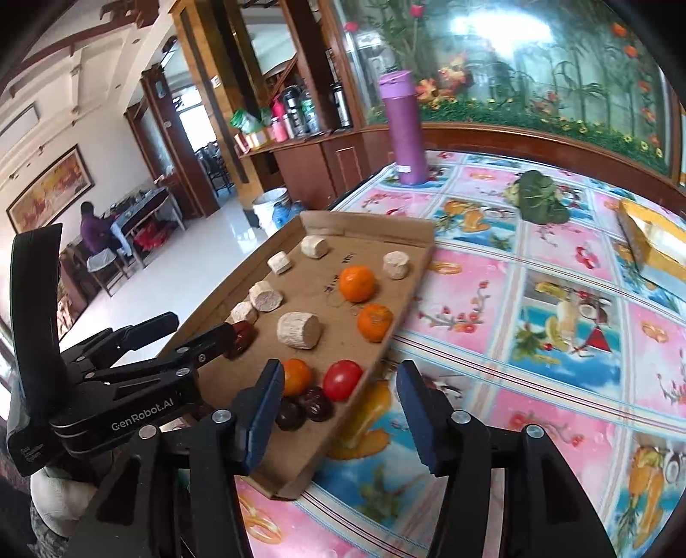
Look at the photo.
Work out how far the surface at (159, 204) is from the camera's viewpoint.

The range from the camera to the surface at (159, 204) is 2.79m.

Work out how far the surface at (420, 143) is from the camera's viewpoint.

The range from the camera to the surface at (420, 143) is 0.41m.

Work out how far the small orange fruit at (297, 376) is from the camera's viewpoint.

The range from the camera to the small orange fruit at (297, 376) is 0.19m.

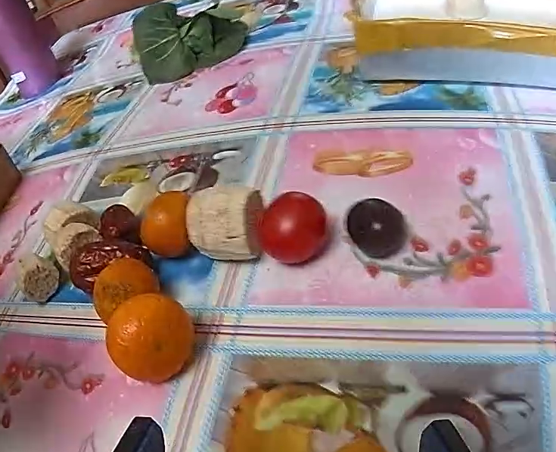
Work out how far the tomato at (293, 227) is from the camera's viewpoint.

The range from the camera to the tomato at (293, 227) is 0.20m.

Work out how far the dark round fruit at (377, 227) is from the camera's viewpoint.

The range from the camera to the dark round fruit at (377, 227) is 0.19m.

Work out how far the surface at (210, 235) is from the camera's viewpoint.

The range from the camera to the surface at (210, 235) is 0.21m.

